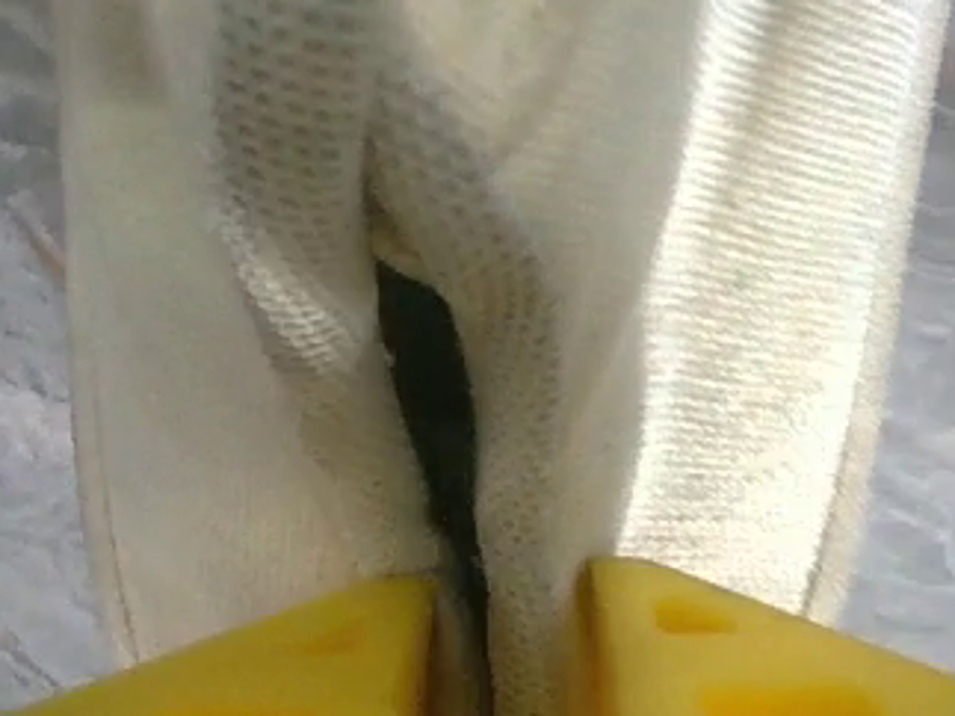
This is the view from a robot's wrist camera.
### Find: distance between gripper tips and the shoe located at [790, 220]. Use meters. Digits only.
0.05

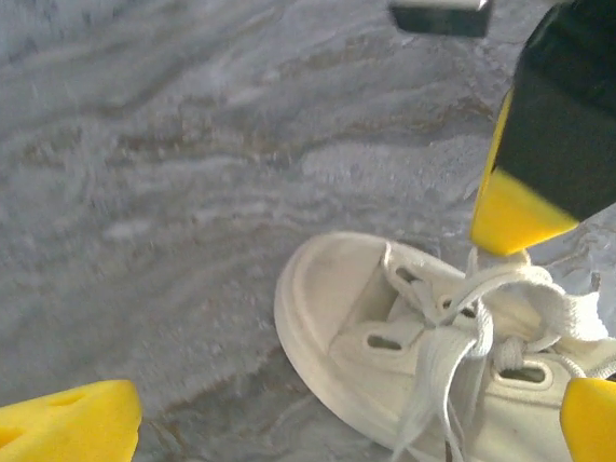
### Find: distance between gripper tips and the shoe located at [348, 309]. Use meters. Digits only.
0.12

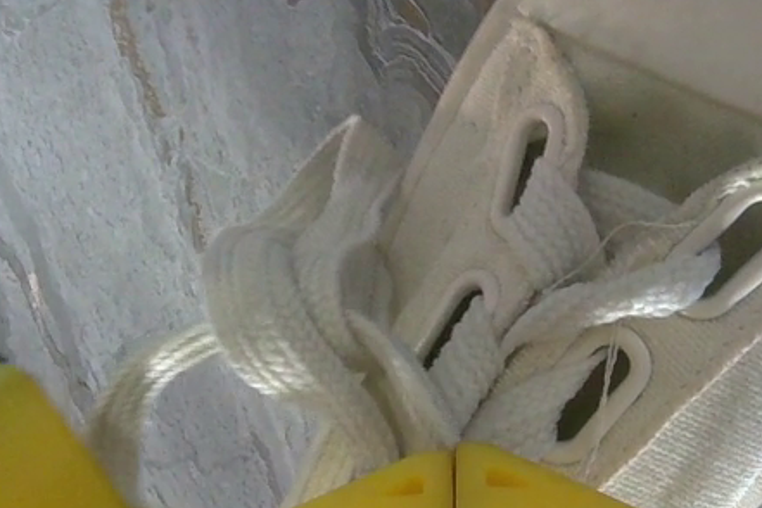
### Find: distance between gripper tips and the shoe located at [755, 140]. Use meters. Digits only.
0.07

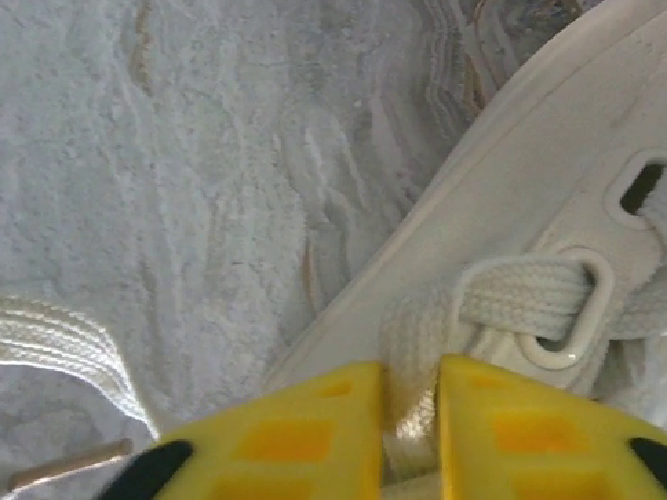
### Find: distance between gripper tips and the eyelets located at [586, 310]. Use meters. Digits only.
0.03

